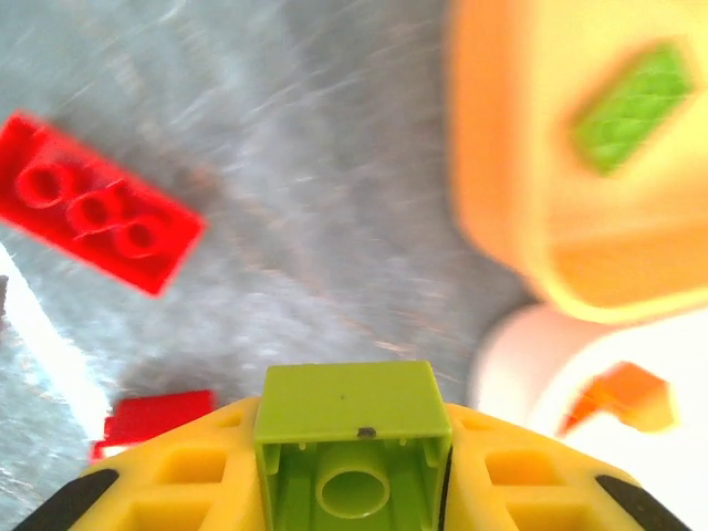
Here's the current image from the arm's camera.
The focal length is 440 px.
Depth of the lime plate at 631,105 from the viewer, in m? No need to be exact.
0.20 m
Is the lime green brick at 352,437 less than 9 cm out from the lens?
Yes
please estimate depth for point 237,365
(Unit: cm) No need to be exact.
19 cm
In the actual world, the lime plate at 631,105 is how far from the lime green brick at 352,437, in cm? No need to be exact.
22 cm
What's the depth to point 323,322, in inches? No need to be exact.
8 in
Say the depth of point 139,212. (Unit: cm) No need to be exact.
15 cm
